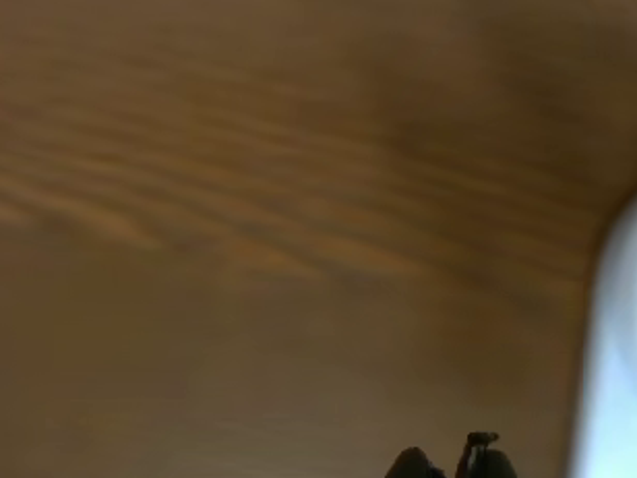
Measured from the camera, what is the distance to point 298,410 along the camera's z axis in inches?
11.57

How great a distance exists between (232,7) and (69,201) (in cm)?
12.3

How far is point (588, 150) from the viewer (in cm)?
31.0

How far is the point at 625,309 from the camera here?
25.5 centimetres

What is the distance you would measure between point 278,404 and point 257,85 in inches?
6.00

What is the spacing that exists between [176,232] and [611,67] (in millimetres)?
226

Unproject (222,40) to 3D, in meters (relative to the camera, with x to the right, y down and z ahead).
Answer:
(-0.045, -0.098, 0.351)

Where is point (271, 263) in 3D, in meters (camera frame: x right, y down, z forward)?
(-0.019, 0.011, 0.314)

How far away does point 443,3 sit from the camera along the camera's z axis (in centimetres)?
34.3

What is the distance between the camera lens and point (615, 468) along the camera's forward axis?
9.75 inches

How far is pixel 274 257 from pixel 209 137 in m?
0.067

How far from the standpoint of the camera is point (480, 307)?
0.970 feet

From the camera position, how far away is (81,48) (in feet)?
1.173

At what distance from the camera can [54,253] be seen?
0.328 meters

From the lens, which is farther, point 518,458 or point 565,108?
point 565,108

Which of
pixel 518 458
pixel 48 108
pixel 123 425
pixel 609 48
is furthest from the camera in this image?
pixel 48 108

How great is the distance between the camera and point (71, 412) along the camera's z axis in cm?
30.7

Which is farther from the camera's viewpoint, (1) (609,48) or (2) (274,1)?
(2) (274,1)

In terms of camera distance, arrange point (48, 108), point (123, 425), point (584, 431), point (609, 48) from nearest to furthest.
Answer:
point (584, 431)
point (123, 425)
point (609, 48)
point (48, 108)

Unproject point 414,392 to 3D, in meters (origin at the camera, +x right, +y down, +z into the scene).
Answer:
(0.042, 0.067, 0.289)

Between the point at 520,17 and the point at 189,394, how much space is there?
24.2cm

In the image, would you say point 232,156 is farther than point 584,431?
Yes

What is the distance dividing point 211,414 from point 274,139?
129 mm
